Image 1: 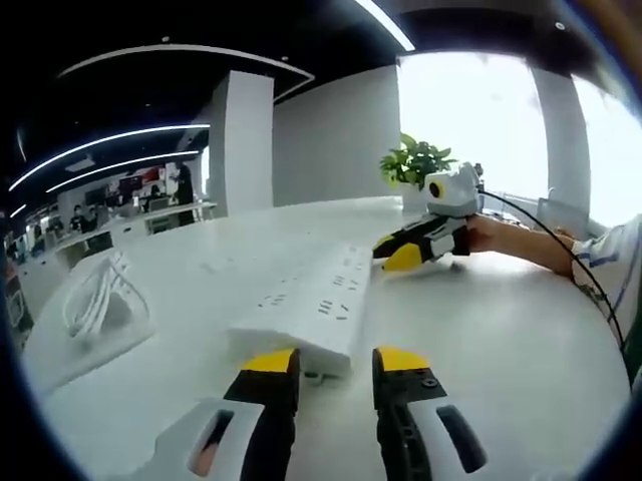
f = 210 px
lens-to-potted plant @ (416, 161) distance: 830 mm
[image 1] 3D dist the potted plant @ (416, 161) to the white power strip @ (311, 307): 905 mm
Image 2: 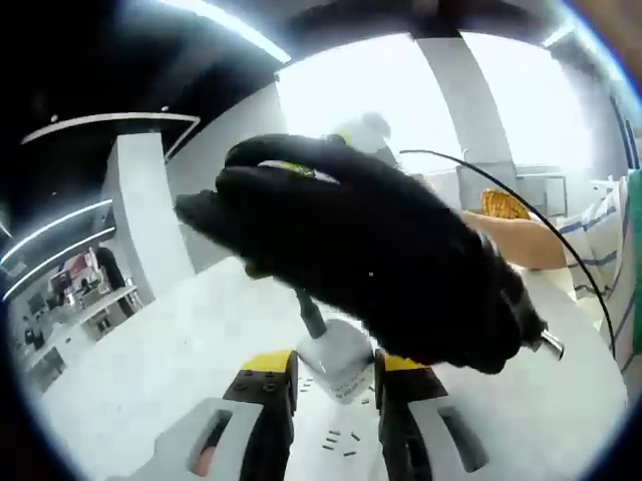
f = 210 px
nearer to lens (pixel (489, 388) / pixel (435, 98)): pixel (489, 388)
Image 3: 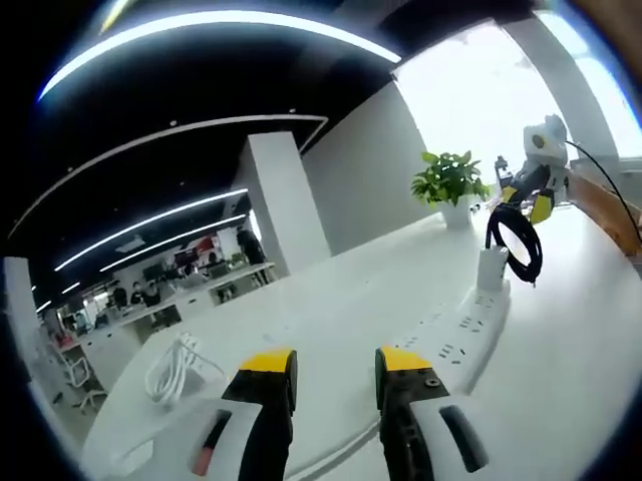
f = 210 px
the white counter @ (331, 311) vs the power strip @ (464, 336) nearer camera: the power strip
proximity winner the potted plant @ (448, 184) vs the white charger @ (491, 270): the white charger
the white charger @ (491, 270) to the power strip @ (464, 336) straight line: 98 mm
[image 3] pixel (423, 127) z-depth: 2047 mm
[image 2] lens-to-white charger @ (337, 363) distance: 100 mm
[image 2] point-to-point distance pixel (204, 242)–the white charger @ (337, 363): 3539 mm
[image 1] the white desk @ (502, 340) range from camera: 130 mm
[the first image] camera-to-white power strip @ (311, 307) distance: 151 mm
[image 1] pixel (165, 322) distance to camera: 159 mm
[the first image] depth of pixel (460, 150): 1782 mm
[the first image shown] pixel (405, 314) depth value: 187 mm
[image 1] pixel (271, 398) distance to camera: 66 mm
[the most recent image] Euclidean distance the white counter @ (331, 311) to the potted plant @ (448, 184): 743 mm
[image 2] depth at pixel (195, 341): 304 mm
